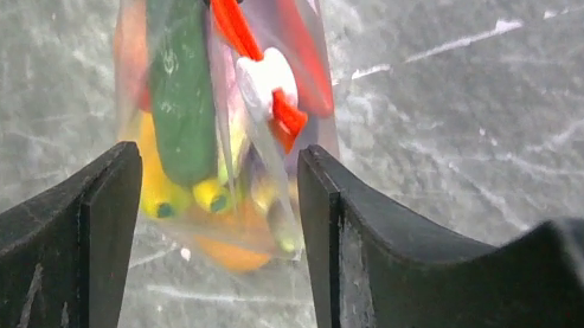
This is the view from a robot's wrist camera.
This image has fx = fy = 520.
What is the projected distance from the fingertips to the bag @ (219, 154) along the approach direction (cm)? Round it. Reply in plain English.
About 5 cm.
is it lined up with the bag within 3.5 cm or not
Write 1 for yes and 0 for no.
0
